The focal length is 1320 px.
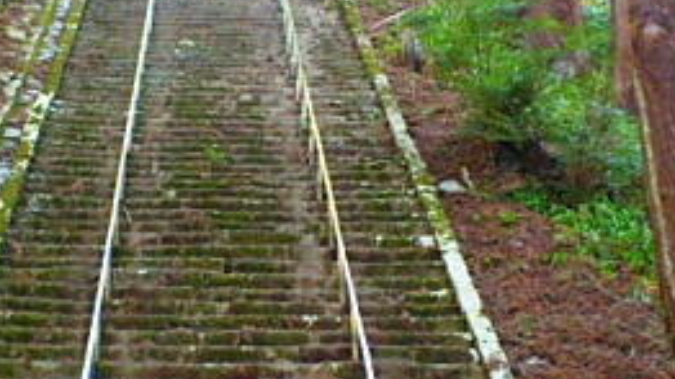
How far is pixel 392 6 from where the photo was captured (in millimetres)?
21658

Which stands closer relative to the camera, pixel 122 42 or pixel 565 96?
pixel 565 96

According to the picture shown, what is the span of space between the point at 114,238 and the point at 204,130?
3.57 m

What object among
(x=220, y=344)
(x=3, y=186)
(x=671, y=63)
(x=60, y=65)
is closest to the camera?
(x=671, y=63)

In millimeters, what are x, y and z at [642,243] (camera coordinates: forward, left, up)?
(13282, -3042, -543)

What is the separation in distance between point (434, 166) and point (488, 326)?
4.03 m

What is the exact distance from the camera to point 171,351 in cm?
1098

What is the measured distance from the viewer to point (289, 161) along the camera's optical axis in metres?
15.2

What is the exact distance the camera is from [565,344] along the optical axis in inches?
445

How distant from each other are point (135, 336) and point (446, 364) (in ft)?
8.71

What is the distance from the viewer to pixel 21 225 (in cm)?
1313

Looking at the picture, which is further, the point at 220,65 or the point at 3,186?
the point at 220,65

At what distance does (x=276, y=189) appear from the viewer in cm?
1445

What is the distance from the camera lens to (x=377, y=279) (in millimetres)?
12364

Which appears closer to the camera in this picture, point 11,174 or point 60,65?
point 11,174

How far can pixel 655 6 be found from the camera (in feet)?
27.6

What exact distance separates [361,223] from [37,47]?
7.10m

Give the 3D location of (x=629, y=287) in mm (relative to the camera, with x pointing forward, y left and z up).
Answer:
(12343, -2711, -912)

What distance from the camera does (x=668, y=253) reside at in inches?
326

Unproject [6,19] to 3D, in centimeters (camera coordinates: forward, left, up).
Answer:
(1969, 499, 256)

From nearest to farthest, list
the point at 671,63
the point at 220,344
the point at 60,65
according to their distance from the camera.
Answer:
the point at 671,63
the point at 220,344
the point at 60,65

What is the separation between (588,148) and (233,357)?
525 centimetres

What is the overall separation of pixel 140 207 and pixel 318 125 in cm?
325
